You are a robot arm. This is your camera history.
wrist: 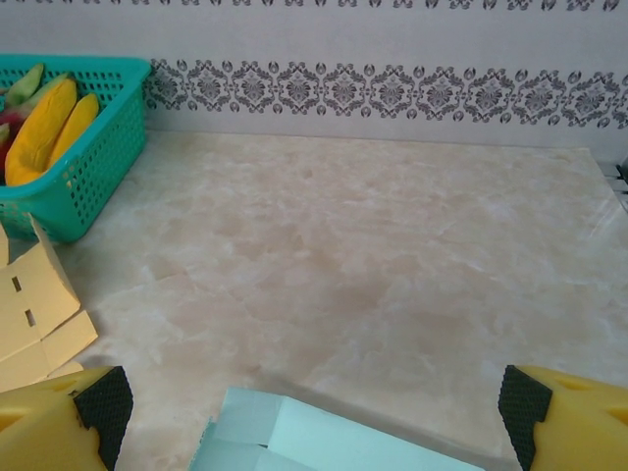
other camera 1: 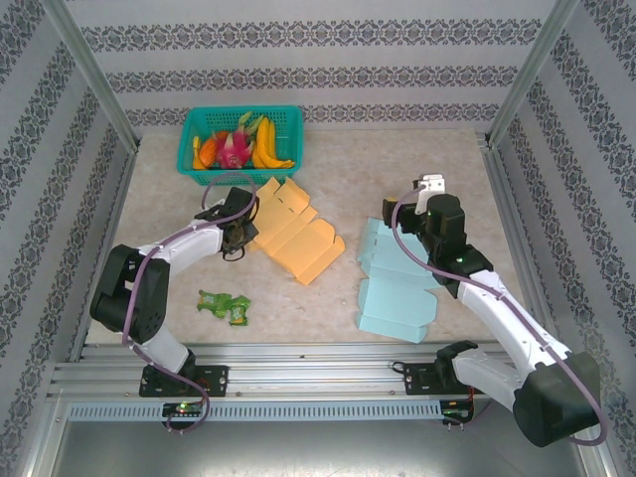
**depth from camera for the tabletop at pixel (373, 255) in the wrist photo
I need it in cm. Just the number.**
39.9

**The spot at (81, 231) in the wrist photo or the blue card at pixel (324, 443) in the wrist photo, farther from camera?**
spot at (81, 231) in the wrist photo

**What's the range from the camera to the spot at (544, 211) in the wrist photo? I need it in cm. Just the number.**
43.7

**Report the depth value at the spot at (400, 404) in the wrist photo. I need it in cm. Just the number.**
30.0

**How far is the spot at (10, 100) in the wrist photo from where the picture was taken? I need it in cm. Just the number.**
47.7

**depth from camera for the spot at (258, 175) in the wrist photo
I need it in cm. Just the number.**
49.1

